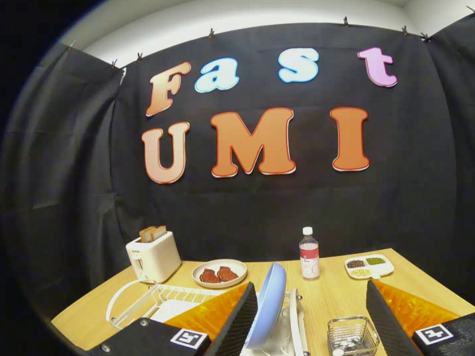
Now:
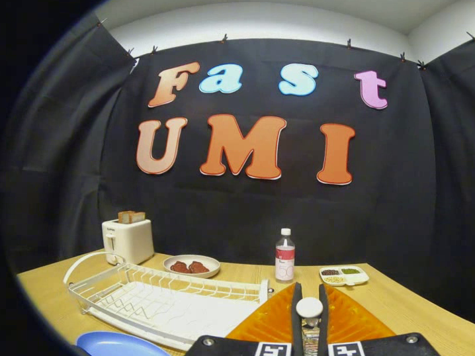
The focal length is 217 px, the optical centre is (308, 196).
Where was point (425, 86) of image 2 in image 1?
[433, 59]
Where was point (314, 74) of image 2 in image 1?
[315, 57]
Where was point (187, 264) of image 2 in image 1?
[215, 271]
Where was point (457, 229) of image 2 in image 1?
out of view
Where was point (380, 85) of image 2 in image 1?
[387, 62]
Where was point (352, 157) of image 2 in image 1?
[367, 140]
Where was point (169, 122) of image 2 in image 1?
[171, 129]
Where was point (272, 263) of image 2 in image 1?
[297, 260]
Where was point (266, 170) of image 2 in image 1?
[279, 164]
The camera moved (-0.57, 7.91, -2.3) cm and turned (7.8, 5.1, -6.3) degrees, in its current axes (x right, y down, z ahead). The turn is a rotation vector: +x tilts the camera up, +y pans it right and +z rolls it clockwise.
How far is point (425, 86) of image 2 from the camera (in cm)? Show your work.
Match in image 1: (433, 59)
Lens distortion: too large to triangulate
Estimated depth: about 102.2 cm
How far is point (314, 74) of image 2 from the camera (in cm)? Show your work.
Match in image 1: (315, 57)
Lens distortion: too large to triangulate
Estimated depth: about 92.1 cm
